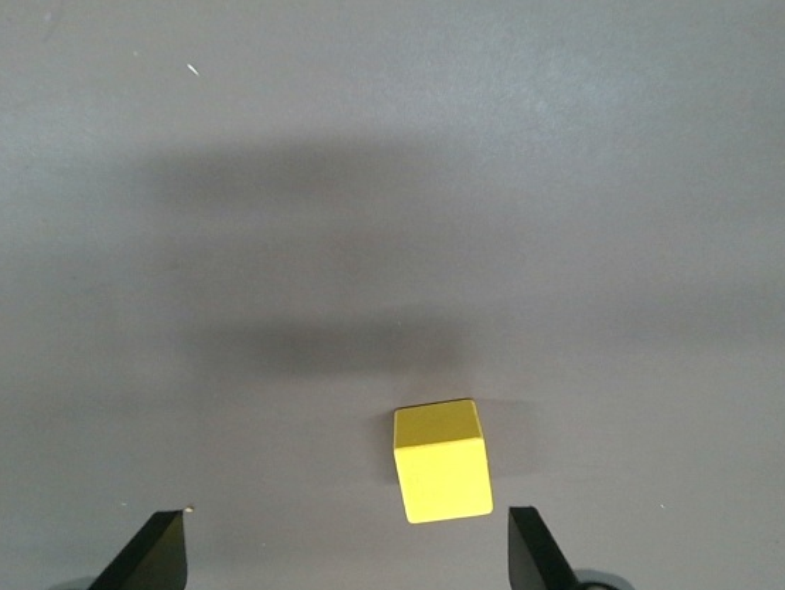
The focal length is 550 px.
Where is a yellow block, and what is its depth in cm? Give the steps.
Position in the image: (444, 464)
Opposite edges: (433, 402), (450, 519)
Size in pixels = sqrt((450 - 433)^2 + (519 - 402)^2) = 118 px
Actual size ≈ 6.7 cm
Distance = focal length * actual size / size in pixels = 550 * 6.7 / 118 = 31.2 cm
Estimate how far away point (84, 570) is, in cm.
39.3
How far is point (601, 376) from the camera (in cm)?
32.8
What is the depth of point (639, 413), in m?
0.33
